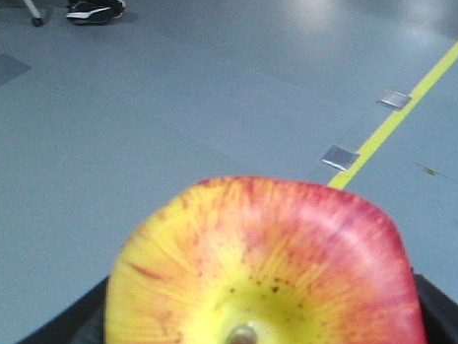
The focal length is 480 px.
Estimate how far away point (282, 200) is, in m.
0.103
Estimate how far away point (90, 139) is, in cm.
197.0
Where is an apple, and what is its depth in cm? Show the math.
Location: (264, 308)
Opposite edges: (106, 306), (419, 306)
Size in the image = 419 - 106 = 313 px
Real size ≈ 6.2 cm
Distance = focal length * real size / size in the image = 480 * 6.2 / 313 = 9.5 cm
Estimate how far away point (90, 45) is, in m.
2.473
